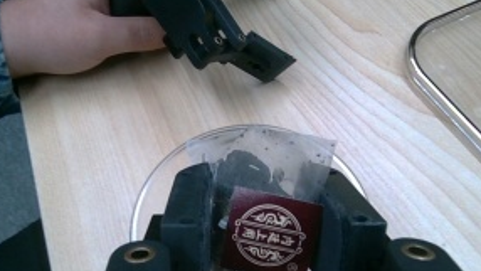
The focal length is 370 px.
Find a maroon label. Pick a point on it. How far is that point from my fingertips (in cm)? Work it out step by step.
Where the fingertips would meet: pixel (253, 187), depth ~ 11.2 cm
Maroon label: pixel (273, 221), depth ~ 8.6 cm
Ahead = object depth - fingertip depth = 8.6 - 11.2 = -2.6 cm
Right of the fingertips ~ 0.3 cm
Down from the fingertips ~ 0.6 cm
Straight-line distance = sqrt(ahead**2 + right**2 + down**2) = sqrt((-2.6)**2 + 0.3**2 + 0.6**2) = 2.7 cm
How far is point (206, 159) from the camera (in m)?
0.100
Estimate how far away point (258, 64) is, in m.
0.230
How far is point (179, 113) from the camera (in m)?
0.248
